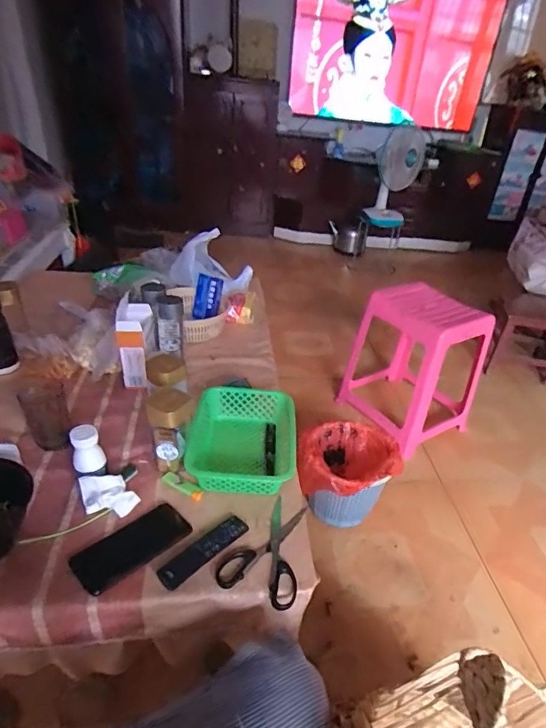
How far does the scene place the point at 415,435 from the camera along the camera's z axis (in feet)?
4.838

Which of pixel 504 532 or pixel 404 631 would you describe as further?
pixel 504 532

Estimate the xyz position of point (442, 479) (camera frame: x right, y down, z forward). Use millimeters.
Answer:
(533, 365, 1353)

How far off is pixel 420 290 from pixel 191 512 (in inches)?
45.41

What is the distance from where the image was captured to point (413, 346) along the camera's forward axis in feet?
5.631

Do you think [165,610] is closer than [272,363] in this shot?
Yes

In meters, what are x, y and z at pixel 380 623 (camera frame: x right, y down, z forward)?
(0.264, 0.636, 1.031)

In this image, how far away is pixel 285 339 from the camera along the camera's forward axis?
1.876 metres

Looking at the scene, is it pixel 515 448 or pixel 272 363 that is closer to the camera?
pixel 272 363

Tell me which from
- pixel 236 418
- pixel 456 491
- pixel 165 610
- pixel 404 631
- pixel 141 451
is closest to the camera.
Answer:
pixel 165 610

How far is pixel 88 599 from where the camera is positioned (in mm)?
572

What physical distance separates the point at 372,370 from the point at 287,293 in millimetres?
761

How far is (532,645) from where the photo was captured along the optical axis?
3.140 feet

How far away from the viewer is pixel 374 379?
5.955 feet

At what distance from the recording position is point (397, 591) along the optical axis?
108.0 centimetres

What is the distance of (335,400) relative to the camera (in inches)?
67.81

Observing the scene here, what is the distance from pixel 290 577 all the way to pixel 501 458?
46.41 inches

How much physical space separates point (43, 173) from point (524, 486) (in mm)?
2032

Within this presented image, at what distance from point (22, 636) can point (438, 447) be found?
128.4 cm

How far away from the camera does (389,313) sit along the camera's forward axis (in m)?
1.468

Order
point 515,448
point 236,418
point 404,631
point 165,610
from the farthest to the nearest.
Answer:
point 515,448 > point 404,631 > point 236,418 > point 165,610

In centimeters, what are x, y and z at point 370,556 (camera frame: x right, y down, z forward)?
(26.6, 52.9, 116.5)

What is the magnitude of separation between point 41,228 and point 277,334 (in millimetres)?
984
